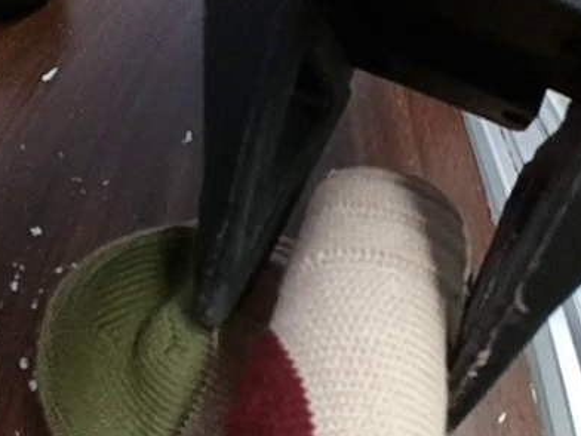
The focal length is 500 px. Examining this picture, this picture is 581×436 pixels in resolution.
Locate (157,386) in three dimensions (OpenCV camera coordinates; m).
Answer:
(-0.029, 0.036, 0.102)

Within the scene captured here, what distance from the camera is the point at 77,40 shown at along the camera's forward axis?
0.631 ft

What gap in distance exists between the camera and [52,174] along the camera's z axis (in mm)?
145

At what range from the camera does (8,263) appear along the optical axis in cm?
12.2

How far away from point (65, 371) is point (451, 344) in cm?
7.7

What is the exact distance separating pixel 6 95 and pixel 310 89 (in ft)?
0.390

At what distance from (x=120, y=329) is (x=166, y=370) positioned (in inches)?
0.54

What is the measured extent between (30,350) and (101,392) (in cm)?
2.8

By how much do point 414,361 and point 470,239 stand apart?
0.363 feet

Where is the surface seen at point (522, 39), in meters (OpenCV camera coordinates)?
(0.040, -0.031, 0.076)

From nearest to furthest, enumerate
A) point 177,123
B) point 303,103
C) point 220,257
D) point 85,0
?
point 220,257
point 303,103
point 177,123
point 85,0

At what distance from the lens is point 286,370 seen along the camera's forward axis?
7.3cm

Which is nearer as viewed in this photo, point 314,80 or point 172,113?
point 314,80

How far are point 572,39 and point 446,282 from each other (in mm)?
49

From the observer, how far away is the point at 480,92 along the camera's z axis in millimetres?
112

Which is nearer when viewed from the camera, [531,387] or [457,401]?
[457,401]

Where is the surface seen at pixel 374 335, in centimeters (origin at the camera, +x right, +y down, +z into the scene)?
(1.3, 1.8, 7.5)

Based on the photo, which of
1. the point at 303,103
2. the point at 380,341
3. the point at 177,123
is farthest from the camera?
the point at 177,123

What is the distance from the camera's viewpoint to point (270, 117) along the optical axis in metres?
0.090

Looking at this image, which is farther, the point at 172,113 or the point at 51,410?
the point at 172,113

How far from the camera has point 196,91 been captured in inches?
7.42

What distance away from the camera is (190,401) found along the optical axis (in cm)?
10.2

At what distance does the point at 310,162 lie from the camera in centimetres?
12.7
